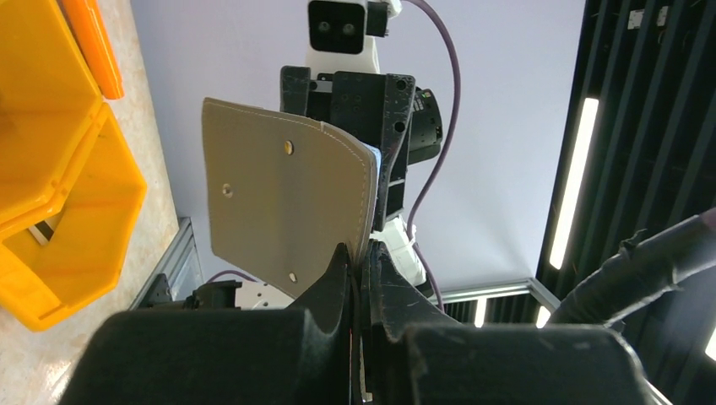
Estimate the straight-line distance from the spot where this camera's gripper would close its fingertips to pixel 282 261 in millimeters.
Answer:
45

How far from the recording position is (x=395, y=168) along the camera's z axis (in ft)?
0.91

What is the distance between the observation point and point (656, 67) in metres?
1.81

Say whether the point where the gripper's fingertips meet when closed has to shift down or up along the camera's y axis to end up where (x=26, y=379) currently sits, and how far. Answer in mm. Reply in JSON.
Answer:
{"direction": "down", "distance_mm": 145}

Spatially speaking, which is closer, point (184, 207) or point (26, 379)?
point (26, 379)

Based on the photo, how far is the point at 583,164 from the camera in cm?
229.1

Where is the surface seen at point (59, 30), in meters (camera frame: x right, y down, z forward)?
(-0.249, -0.141, 0.295)

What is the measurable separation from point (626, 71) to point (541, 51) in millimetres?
1693

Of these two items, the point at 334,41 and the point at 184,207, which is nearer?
the point at 334,41

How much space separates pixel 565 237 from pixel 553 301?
1.71 meters

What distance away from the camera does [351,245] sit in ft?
0.43

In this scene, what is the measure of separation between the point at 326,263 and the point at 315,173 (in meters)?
0.04

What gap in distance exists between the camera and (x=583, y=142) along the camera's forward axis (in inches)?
90.60

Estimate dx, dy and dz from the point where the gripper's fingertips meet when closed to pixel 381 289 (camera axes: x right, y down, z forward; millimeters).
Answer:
(4, 4, -54)

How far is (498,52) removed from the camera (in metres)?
0.81

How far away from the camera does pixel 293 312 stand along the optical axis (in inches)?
1.41

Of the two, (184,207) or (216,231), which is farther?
(184,207)

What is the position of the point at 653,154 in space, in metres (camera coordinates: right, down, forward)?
(1.562, -0.258, 1.948)

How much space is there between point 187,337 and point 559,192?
112.12 inches

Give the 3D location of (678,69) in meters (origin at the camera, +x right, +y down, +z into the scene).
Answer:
(1.563, -0.661, 1.793)

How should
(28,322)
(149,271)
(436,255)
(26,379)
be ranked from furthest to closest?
(436,255)
(149,271)
(26,379)
(28,322)

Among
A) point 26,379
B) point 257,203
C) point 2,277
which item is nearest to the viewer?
point 257,203

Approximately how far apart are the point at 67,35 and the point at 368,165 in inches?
13.20

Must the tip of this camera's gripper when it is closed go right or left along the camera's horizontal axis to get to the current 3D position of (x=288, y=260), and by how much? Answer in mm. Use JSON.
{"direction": "left", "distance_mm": 35}

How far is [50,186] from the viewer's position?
0.873 feet

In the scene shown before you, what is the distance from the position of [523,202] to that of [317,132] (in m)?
0.95

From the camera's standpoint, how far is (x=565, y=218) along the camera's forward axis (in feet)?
8.11
